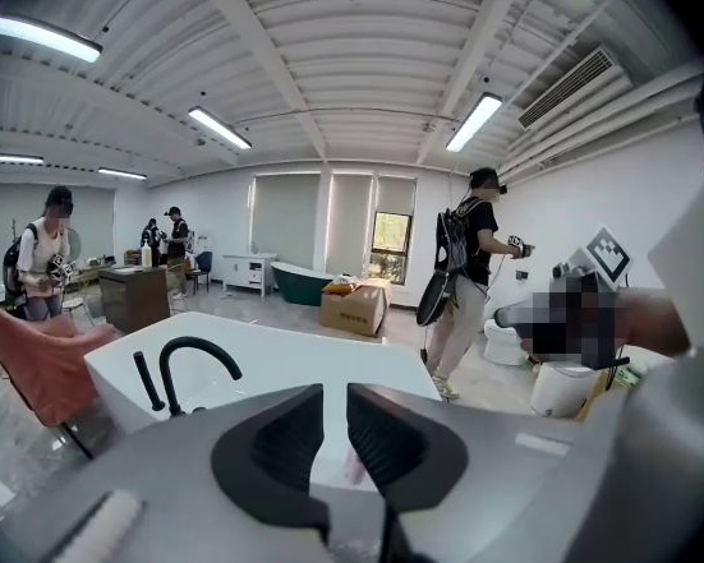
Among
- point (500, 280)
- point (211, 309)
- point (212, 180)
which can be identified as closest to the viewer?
point (211, 309)

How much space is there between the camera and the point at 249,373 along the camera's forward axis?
0.993 metres

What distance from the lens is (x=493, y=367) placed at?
187.8cm

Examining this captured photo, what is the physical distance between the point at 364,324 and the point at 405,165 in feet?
10.672

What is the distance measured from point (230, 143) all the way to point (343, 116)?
220.2 centimetres

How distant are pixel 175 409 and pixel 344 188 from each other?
13.512 feet

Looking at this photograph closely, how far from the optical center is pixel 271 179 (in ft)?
12.329

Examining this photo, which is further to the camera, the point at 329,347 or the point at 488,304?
the point at 488,304

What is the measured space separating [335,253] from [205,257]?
2.704 m

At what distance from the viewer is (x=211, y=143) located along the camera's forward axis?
8.245ft

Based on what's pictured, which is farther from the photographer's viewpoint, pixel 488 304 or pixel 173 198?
pixel 173 198

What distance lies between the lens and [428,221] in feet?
12.051

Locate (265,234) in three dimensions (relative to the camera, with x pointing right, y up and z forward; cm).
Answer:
(-189.4, 106.0, 393.0)

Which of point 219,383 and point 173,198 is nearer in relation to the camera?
point 219,383

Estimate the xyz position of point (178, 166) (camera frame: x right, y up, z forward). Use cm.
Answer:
(-402.4, 281.0, 314.9)

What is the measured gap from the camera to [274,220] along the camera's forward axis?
388.1 centimetres

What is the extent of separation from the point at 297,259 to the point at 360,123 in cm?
278.2

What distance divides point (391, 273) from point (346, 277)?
68.46 inches

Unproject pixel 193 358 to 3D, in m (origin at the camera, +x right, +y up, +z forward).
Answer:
(-1.009, -0.486, 0.945)

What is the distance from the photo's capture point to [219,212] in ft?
12.302

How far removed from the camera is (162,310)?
1.454m

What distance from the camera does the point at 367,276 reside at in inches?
157.00

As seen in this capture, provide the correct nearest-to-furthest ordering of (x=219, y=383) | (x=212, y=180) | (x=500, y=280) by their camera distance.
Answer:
(x=219, y=383), (x=500, y=280), (x=212, y=180)
